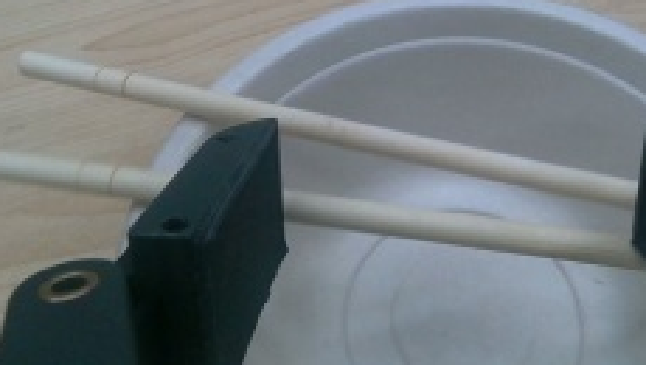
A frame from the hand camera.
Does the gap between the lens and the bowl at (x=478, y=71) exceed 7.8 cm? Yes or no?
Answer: yes
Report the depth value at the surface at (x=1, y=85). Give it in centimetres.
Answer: 20 cm
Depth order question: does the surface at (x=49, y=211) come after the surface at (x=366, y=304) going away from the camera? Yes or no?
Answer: yes
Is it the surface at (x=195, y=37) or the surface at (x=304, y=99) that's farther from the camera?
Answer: the surface at (x=195, y=37)
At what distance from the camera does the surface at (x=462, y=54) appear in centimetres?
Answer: 14 cm
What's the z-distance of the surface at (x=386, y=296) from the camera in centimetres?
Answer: 15 cm
